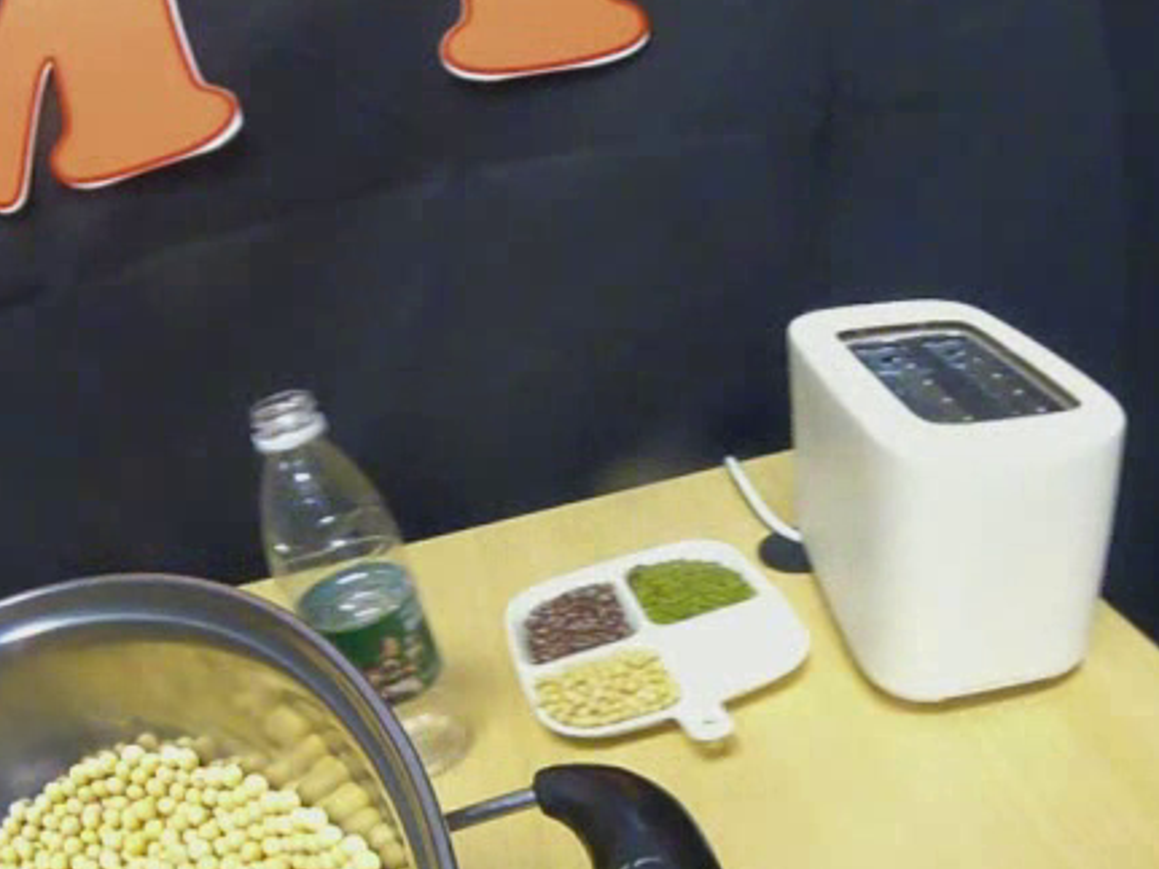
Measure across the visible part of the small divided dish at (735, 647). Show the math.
Real span ≈ 15.7 cm
Opposite edges: (522, 691), (793, 613)
Span in the image = sqrt((793 - 522)^2 + (691 - 613)^2) = 282 px
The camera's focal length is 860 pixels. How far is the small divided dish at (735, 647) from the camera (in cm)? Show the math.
Distance = focal length * real span / span in the image = 860 * 15.7 / 282 = 47.9 cm
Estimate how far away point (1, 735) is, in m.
0.211
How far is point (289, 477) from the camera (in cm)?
34.9
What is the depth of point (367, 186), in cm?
59.0
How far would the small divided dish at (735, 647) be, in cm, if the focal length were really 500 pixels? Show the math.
Distance = focal length * real span / span in the image = 500 * 15.7 / 282 = 27.8 cm
